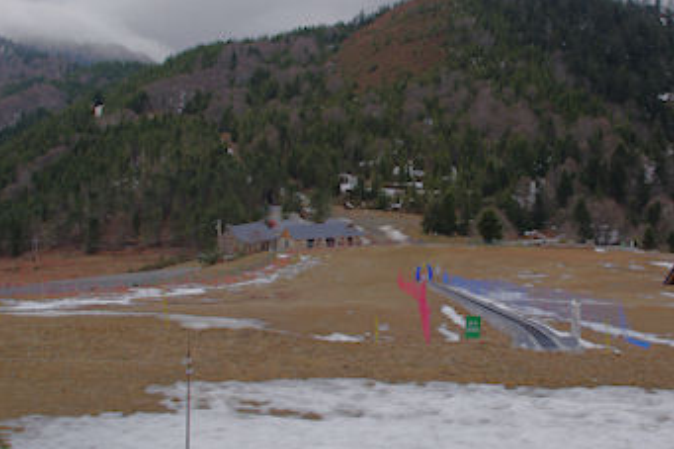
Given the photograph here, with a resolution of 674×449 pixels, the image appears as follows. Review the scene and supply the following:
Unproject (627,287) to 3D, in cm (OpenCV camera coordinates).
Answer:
(2543, 564, 5674)

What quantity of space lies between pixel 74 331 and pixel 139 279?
159 feet

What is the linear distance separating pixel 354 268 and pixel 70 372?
5555cm

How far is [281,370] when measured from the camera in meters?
16.9

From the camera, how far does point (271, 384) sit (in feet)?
50.8

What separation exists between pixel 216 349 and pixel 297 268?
51186 millimetres

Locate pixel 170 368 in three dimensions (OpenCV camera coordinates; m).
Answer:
(-3.85, 3.42, 16.93)

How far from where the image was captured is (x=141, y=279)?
227 feet

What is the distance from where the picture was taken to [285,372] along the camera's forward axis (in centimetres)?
1662

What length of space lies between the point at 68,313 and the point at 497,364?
18741 millimetres

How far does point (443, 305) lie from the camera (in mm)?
41469

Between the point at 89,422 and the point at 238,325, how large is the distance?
13643mm

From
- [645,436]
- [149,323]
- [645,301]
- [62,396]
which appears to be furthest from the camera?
[645,301]

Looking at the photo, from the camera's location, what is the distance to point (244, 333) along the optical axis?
22.8m

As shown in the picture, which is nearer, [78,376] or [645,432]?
[645,432]

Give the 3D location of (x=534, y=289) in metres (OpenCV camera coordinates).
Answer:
(16.09, 5.37, 53.66)

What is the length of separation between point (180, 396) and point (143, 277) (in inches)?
2366

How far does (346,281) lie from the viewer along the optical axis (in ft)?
201

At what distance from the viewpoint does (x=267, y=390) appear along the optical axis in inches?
586

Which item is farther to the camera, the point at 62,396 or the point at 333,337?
the point at 333,337

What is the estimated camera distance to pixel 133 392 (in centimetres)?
1432

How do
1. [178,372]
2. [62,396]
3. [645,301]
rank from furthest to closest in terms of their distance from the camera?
[645,301]
[178,372]
[62,396]

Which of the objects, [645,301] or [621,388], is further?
[645,301]
